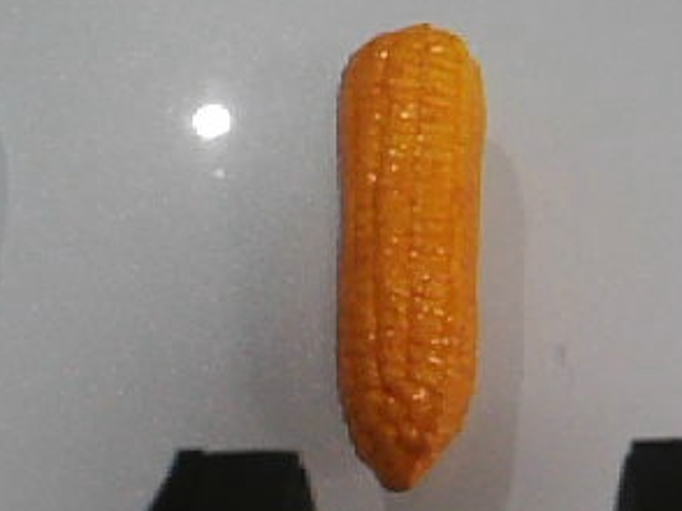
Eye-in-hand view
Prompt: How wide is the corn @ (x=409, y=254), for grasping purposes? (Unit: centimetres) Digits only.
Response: 4.0

